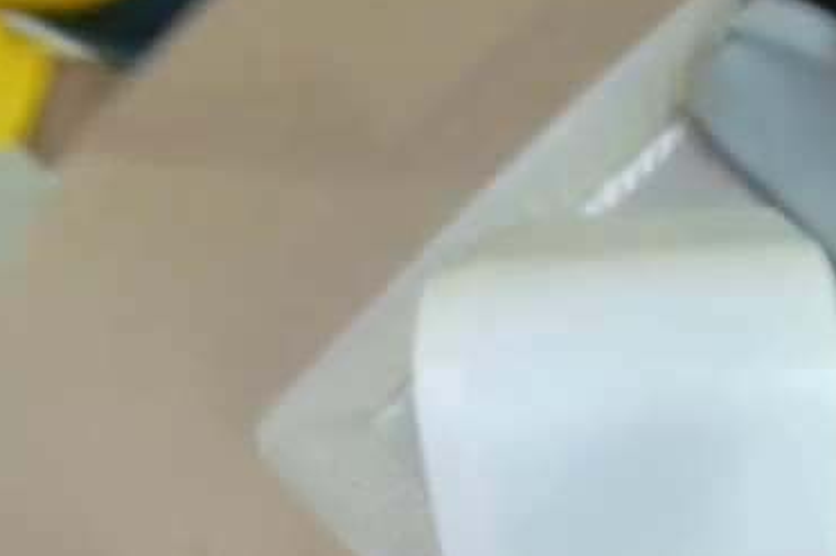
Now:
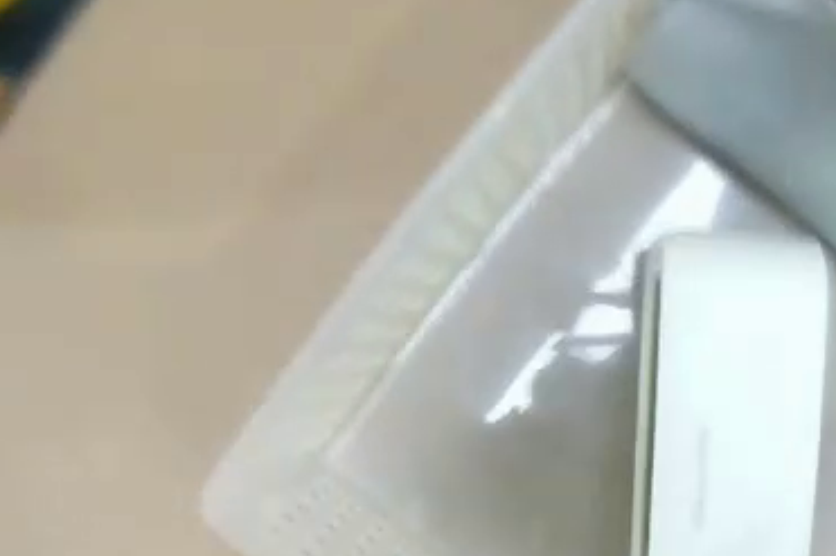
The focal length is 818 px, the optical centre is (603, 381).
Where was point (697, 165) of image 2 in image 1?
[744, 198]
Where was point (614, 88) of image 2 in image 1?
[676, 121]
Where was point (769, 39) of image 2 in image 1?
[804, 86]
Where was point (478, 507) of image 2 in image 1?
hidden
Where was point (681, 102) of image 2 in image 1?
[728, 138]
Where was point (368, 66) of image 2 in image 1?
[458, 80]
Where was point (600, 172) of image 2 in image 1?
[652, 195]
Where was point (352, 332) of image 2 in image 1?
[416, 299]
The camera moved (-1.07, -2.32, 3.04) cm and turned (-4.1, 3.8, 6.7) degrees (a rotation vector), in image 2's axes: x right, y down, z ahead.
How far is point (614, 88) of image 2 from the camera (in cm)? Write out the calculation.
Match in image 1: (676, 121)
Lens distortion: too large to triangulate
Estimated depth ≈ 28.8 cm
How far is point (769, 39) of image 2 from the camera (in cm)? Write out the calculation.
Match in image 1: (804, 86)
Lens distortion: too large to triangulate
Estimated depth ≈ 21.7 cm
